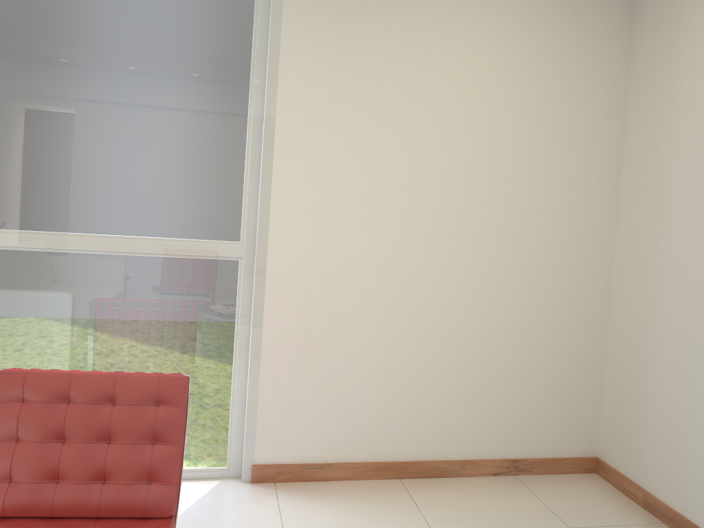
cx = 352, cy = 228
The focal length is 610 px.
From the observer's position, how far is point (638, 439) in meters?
3.34

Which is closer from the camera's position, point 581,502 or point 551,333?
point 581,502

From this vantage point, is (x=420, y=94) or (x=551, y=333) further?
(x=551, y=333)

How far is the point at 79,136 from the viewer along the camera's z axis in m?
3.05

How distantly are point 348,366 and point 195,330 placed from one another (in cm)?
84

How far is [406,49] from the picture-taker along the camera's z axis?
3.31 meters

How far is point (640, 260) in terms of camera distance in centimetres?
341

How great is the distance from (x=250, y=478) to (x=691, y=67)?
10.3 feet

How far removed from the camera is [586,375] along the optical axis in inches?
143

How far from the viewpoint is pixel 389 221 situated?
3338 millimetres

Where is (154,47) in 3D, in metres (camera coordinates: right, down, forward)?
(-1.01, -0.92, 3.10)

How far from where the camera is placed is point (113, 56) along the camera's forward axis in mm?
3064

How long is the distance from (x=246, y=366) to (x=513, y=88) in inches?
84.2

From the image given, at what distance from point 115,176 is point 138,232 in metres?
0.31

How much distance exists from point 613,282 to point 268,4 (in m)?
2.53

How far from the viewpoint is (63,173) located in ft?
9.98

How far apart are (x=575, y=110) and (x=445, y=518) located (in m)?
2.34

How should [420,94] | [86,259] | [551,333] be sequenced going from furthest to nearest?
[551,333] > [420,94] > [86,259]

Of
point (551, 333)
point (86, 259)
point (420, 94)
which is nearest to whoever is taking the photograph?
point (86, 259)

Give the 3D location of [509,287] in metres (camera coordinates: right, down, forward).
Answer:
(0.90, 0.34, 3.50)

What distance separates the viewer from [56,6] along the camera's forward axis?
3.00 metres

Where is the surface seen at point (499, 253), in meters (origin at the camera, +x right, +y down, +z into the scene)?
(0.84, 0.14, 3.48)

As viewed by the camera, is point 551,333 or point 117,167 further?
point 551,333
